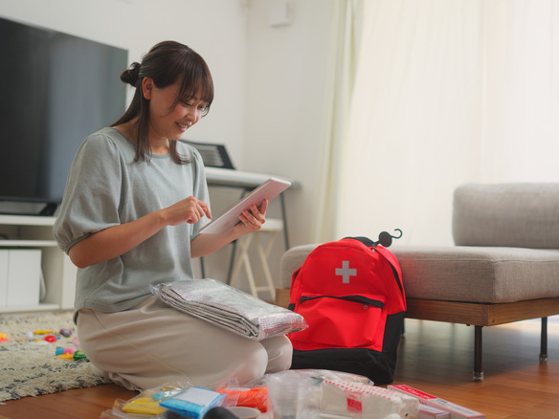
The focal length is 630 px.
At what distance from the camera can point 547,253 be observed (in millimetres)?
2181

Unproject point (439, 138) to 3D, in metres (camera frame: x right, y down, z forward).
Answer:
(0.96, -0.43, 3.70)

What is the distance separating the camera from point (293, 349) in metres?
1.85

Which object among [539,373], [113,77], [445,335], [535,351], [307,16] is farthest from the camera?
[307,16]

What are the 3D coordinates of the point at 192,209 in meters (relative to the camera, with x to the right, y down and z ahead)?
(-0.19, 0.00, 1.40)

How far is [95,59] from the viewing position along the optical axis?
3602 millimetres

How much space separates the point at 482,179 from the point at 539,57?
73cm

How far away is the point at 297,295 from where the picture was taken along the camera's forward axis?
1969 mm

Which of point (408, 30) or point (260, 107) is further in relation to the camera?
point (260, 107)

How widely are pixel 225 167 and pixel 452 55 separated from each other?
1572 millimetres

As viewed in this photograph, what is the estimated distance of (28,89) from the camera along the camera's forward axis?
3322 mm

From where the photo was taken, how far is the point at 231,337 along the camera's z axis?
148 cm

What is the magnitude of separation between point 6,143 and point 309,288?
6.68ft

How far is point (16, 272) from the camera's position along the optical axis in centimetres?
311

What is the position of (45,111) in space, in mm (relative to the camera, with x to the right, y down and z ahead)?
(-1237, -519, 3383)

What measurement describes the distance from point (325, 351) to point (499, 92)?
7.61 ft

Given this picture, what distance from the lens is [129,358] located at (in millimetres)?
1557

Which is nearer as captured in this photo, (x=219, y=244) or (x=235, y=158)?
(x=219, y=244)

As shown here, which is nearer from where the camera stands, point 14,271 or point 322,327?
point 322,327

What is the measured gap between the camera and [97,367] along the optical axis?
5.64 feet

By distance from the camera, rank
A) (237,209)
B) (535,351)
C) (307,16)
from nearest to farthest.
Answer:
(237,209), (535,351), (307,16)

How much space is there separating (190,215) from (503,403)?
0.91 meters

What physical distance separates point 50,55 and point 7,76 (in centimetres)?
27
